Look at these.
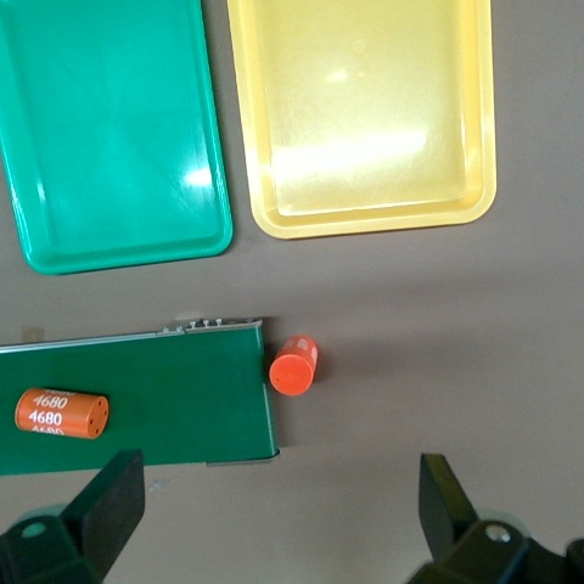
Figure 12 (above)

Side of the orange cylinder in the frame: left.
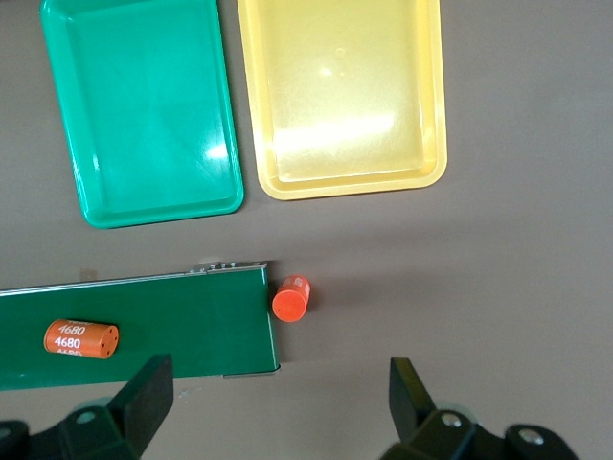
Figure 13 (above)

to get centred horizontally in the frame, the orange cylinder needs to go right.
